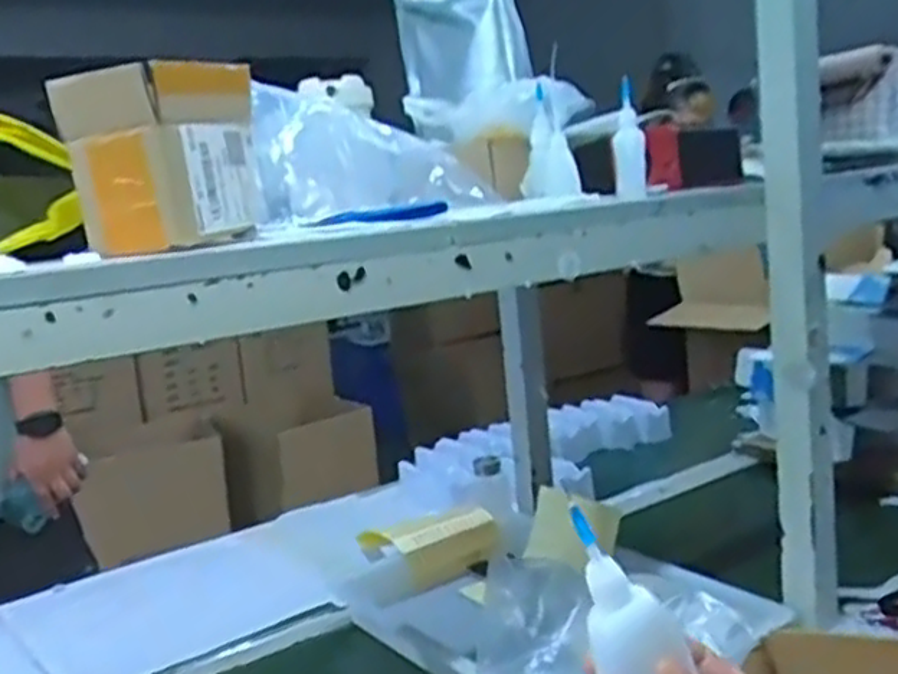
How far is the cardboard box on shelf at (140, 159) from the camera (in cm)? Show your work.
Edges: (56, 127), (251, 127)
Physical size ~ 14.3 cm
Size in pixels = 251 - 56 = 195 px
Focal length ~ 920 px
Depth = focal length * physical size / size in pixels = 920 * 14.3 / 195 = 67.5 cm
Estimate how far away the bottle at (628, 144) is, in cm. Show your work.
Edges: (625, 74), (630, 198)
Physical size ~ 11.6 cm
Size in pixels = sqrt((630 - 625)**2 + (198 - 74)**2) = 124 px
Depth = focal length * physical size / size in pixels = 920 * 11.6 / 124 = 86.1 cm
